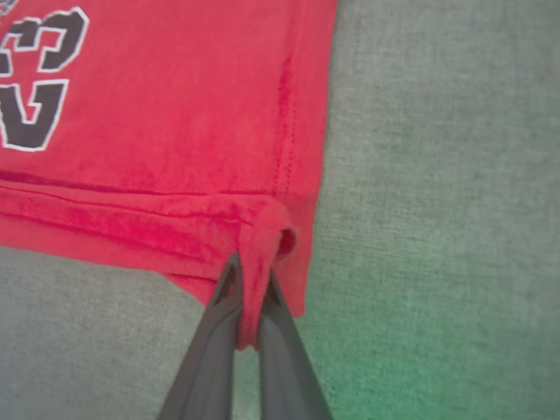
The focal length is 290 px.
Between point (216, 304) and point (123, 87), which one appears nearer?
point (216, 304)

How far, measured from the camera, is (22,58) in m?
0.152

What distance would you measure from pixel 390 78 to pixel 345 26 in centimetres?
3.2

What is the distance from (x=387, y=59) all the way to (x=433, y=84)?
21 millimetres

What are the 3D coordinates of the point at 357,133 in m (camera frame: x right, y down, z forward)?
(0.030, -0.030, 0.117)

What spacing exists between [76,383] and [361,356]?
0.130 meters

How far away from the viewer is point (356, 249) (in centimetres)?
11.0

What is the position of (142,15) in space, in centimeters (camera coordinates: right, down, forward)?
(-7.3, -10.4, 14.3)

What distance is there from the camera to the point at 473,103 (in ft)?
0.372

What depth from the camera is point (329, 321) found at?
10.9cm

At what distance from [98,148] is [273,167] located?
0.294 ft

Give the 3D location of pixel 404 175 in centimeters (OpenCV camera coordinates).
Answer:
(4.5, -1.2, 11.2)

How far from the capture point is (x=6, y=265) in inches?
5.44

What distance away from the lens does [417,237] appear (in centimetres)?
10.8

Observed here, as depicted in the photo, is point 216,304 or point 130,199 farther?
point 130,199

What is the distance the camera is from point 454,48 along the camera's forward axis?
0.119 meters

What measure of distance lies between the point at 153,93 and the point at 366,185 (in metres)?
0.106

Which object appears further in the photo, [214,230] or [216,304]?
[214,230]

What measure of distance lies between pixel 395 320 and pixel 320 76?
0.319 ft

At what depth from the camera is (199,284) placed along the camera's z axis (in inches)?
4.46

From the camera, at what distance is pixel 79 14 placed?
0.151 metres
